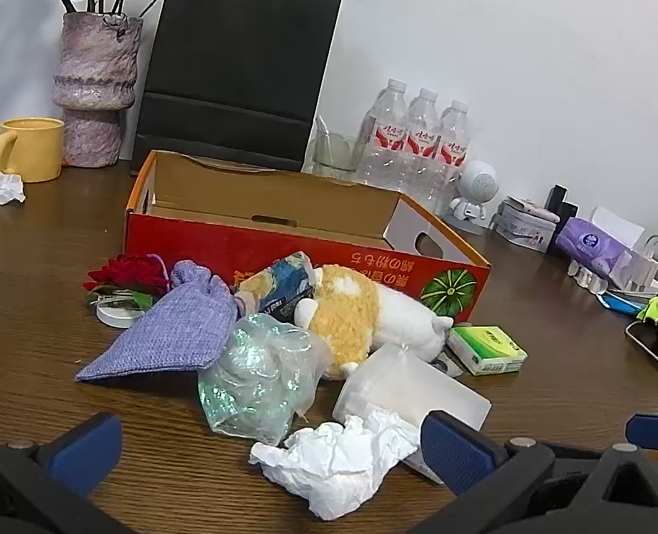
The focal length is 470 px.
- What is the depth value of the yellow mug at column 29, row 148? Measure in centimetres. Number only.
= 51.5
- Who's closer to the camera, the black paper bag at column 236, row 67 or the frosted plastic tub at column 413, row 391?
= frosted plastic tub
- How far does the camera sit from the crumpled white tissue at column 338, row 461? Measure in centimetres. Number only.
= 22.2
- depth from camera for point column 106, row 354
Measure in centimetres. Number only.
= 25.6
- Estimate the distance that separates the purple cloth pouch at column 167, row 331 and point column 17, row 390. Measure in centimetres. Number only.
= 10.2
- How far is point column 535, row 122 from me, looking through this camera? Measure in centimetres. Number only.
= 88.0
